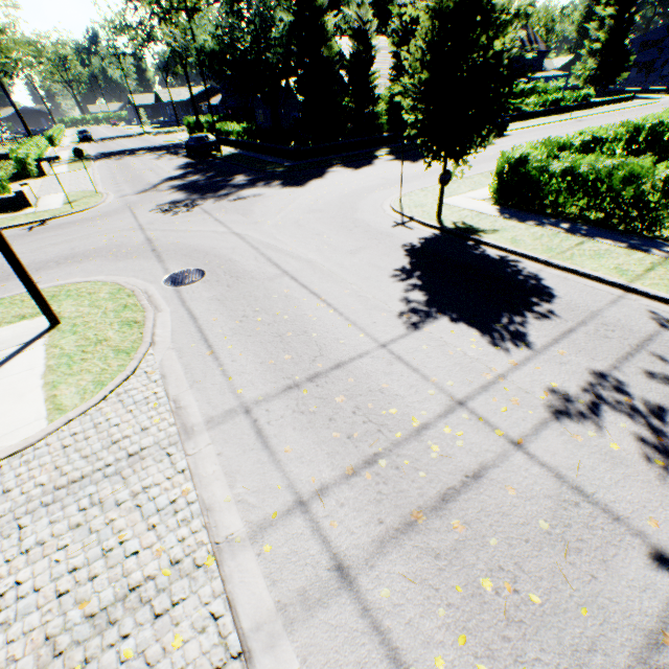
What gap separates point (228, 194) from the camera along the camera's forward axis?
1709cm

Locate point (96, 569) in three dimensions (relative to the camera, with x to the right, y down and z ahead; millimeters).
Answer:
(-2495, 2462, 3510)

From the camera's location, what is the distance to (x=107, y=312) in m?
7.88

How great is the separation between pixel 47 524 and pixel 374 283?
7080 millimetres

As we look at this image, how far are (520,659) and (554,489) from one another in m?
1.75

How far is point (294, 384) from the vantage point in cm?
560

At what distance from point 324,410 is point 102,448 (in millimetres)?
3195

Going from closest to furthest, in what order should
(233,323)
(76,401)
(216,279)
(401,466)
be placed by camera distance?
1. (401,466)
2. (76,401)
3. (233,323)
4. (216,279)

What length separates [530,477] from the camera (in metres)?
4.04

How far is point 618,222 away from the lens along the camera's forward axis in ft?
31.6

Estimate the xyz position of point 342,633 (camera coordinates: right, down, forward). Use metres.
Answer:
(0.07, 2.67, 2.98)

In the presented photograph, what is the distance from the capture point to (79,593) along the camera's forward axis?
334 centimetres

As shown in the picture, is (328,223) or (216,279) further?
(328,223)

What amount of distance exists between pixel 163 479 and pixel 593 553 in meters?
4.91

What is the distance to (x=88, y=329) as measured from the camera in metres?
7.30

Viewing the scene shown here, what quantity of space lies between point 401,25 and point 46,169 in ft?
100

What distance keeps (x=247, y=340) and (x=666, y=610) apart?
254 inches

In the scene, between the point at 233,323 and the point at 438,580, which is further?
the point at 233,323

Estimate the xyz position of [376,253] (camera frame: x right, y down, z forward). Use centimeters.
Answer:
(124, -238, 981)

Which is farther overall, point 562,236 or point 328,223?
point 328,223

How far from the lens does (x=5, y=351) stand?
683 cm

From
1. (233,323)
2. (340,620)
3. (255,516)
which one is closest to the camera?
(340,620)

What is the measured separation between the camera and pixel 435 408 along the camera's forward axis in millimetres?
4980
